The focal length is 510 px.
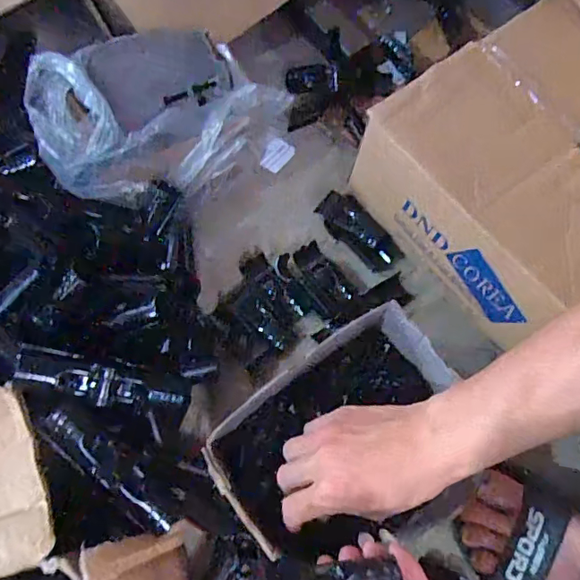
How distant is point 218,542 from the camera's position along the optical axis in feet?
1.46

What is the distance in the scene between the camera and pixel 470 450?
342 millimetres

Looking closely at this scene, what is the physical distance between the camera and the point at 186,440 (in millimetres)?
471

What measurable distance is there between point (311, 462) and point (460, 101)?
0.35 m

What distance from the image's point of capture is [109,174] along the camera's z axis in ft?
1.63

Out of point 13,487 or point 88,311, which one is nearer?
point 13,487

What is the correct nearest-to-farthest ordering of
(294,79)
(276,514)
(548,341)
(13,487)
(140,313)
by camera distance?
(548,341) < (13,487) < (276,514) < (140,313) < (294,79)

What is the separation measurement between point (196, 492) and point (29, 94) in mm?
415

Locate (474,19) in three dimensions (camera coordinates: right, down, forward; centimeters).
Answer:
(25.7, -37.6, 71.0)

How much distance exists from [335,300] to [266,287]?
7.4 centimetres

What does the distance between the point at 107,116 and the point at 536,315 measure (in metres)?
0.43

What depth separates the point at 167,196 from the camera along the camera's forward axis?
0.52 m

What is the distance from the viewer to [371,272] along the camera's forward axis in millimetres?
556

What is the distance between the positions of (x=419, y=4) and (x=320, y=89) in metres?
0.21

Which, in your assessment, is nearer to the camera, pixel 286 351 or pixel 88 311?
pixel 88 311

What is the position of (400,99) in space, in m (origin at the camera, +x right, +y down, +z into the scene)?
(0.101, -0.173, 0.466)

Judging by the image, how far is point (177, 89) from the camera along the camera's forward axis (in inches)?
24.99

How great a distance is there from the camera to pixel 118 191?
50.3 cm

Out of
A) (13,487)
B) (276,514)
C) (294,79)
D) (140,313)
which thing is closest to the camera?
(13,487)

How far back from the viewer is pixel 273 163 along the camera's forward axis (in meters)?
0.61

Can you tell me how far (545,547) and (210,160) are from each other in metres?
0.46

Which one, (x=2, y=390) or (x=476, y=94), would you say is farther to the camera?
(x=476, y=94)

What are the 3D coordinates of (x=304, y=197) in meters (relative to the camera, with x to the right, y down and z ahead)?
(0.017, -0.107, 0.592)
